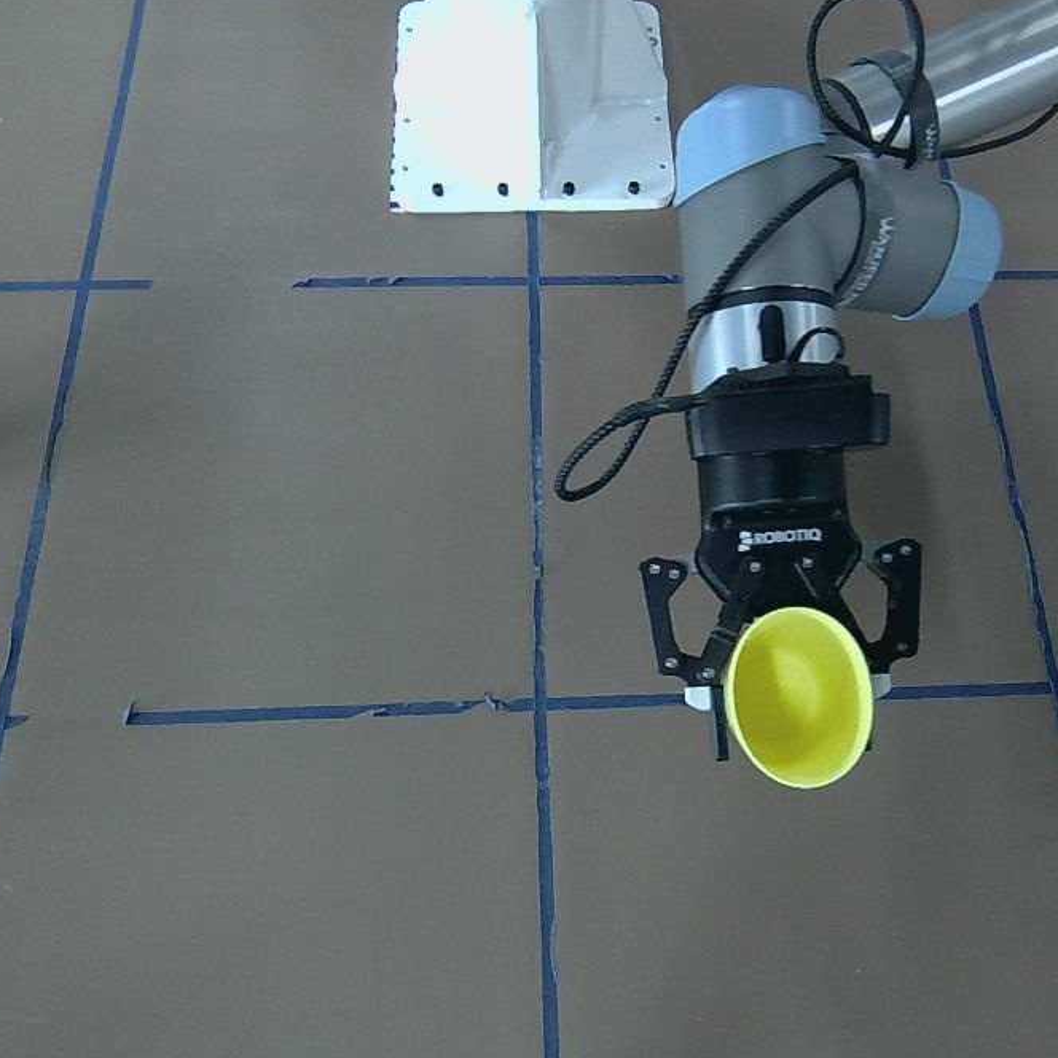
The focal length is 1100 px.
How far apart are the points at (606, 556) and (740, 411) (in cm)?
41.5
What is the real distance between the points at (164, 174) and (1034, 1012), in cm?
101.3
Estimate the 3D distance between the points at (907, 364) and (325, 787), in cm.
60.7
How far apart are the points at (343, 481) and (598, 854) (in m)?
0.37
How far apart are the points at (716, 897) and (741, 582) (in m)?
0.33
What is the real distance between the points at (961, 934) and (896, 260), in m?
0.47
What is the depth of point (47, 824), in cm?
78.2
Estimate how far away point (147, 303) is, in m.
0.97
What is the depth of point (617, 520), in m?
0.90
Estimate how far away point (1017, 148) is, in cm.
108.8
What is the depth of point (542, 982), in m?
0.75
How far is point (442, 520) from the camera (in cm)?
88.7
